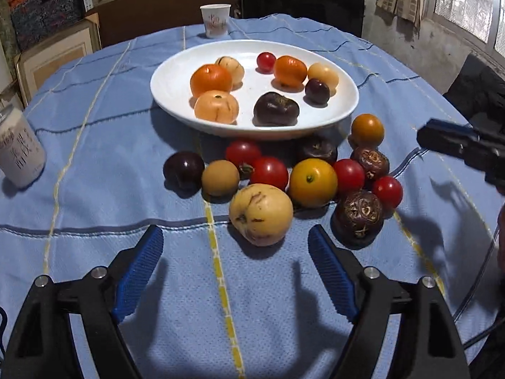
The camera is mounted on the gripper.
If a printer prints this photo starting from its top edge, which of the paper cup or the pale yellow apple gets printed first? -> the paper cup
If I pad the canvas so the white plate seen at [174, 93] ends up centred, which side needs the extra padding, right or left? -> left
Split the photo with one vertical cut so the small orange seen at [367, 130] and the dark plum land in different parts: is the dark plum in the right or left part? -> left
When the wrist drifts left in the image from above the dark plum, is it going toward or away from the small orange seen at [367, 130]? -> away from
Would pushing the paper cup away from the dark patterned fruit seen at [358, 216] send it rightward in this image? -> no
Someone behind the camera is looking at the pale yellow apple. Which way should they turn their head to see the dark patterned fruit seen at [358, 216], left or right? -> right
